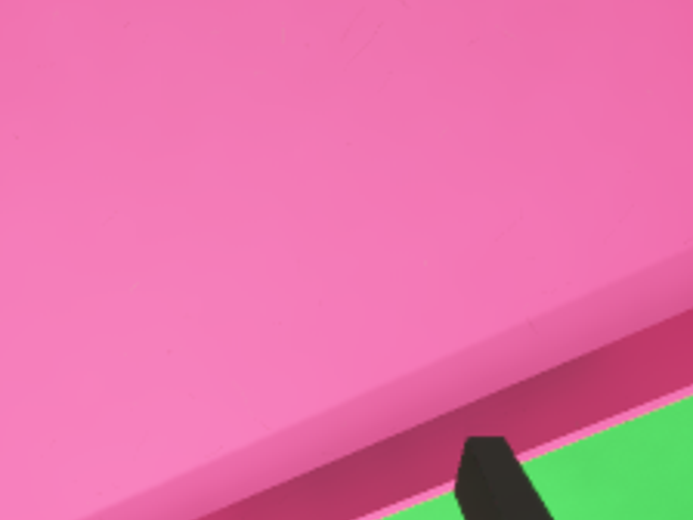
Query: How much further away from here is the surface at [425, 400] than the surface at [552, 7]?
Result: about 6.0 cm
Query: How much further away from here is the surface at [425, 407] than the surface at [159, 286]?
Result: about 4.3 cm
Query: From where this photo was taken, how far away is the tray at pixel [249, 131]?
Result: about 19.6 cm
Query: What's the as-the-crow-flies distance from the surface at [425, 400] to the tray at pixel [249, 131]?
Result: about 10.5 cm
Query: quick q: the surface at [177, 181] under 10 cm from the cam?
Result: no
Query: How far is the surface at [66, 280] located from the surface at [552, 7]?
Result: about 13.2 cm
